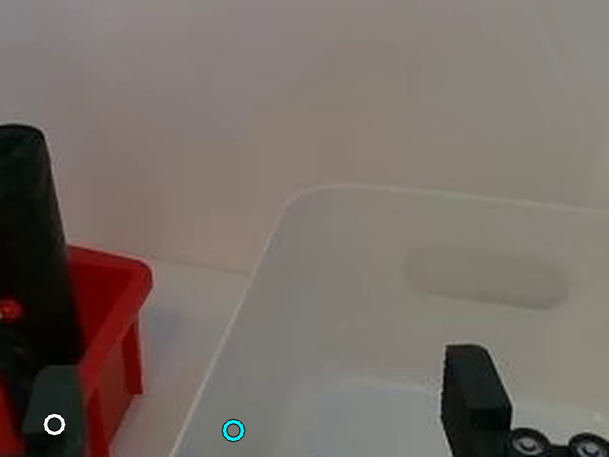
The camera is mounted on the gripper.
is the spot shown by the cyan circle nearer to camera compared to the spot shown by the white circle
Nope.

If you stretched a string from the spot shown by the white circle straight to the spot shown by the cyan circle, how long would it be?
23.5 cm.

